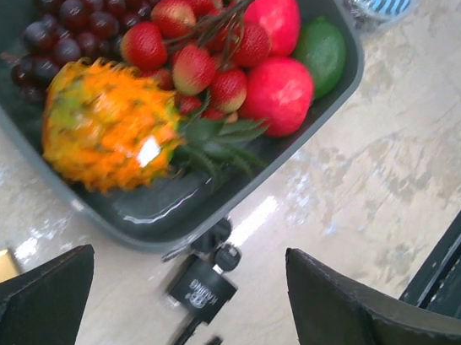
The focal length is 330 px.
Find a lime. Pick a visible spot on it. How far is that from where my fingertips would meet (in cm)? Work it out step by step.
Where the fingertips would meet: pixel (188, 255), depth ≈ 14.8 cm
Lime: pixel (320, 50), depth ≈ 34.3 cm
Ahead = object depth − fingertip depth = 34.3 − 14.8 = 19.5 cm
Right of the fingertips ≈ 12.8 cm
Down from the fingertips ≈ -18.3 cm
Total distance = √(ahead² + right² + down²) = √(19.5² + 12.8² + (-18.3)²) = 29.6 cm
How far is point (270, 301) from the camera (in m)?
0.366
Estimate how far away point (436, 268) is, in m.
0.458
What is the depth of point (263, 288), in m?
0.365
